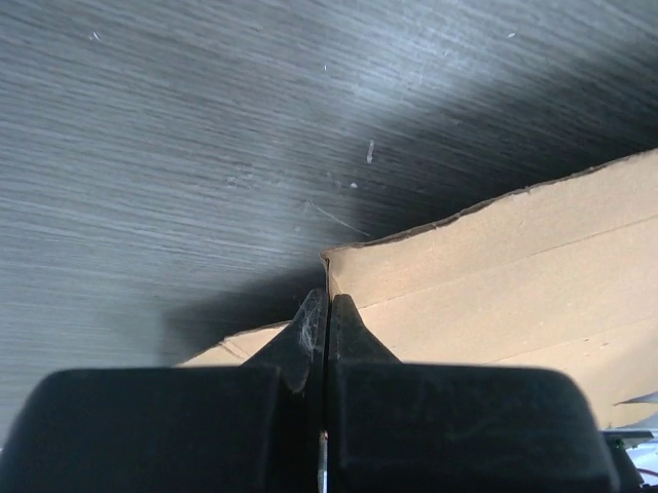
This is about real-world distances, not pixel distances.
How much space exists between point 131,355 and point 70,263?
0.091 m

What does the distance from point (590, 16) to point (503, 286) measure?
0.134m

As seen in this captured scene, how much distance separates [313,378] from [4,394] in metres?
0.294

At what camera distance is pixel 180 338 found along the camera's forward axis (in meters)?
0.245

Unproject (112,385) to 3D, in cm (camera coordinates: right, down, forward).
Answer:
(-1.8, 1.2, 3.3)

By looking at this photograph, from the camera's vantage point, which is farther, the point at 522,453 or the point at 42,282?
the point at 42,282

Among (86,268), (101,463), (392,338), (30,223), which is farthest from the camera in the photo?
(392,338)

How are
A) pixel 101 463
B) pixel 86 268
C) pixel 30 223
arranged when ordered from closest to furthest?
pixel 101 463 → pixel 30 223 → pixel 86 268

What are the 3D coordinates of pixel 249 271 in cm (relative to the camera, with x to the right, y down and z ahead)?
(-4.1, 1.2, 20.8)

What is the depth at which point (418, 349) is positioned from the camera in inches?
10.41

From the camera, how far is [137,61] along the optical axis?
124mm

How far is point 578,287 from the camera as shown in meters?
0.248

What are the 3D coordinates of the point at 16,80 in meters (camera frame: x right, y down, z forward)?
(-0.096, -0.052, 0.123)

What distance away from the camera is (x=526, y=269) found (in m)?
0.217

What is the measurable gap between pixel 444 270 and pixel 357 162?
0.235ft

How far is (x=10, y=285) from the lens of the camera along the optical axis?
18.8 cm

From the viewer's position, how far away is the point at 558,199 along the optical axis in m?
0.178

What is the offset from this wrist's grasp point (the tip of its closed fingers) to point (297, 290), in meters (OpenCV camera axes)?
(-0.016, 0.006, 0.077)

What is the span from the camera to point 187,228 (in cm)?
17.9

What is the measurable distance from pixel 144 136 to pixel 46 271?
0.093m

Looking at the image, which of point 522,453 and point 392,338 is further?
point 392,338

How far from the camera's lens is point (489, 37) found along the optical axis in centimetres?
13.5

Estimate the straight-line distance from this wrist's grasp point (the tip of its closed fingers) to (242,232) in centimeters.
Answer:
5.8

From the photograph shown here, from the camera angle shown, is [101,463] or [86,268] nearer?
[101,463]

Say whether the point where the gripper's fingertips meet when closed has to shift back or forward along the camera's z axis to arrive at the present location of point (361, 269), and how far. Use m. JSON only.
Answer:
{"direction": "forward", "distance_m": 0.025}

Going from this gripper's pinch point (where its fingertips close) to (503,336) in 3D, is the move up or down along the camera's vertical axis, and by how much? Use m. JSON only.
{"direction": "down", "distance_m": 0.044}

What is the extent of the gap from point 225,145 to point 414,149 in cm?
7.6
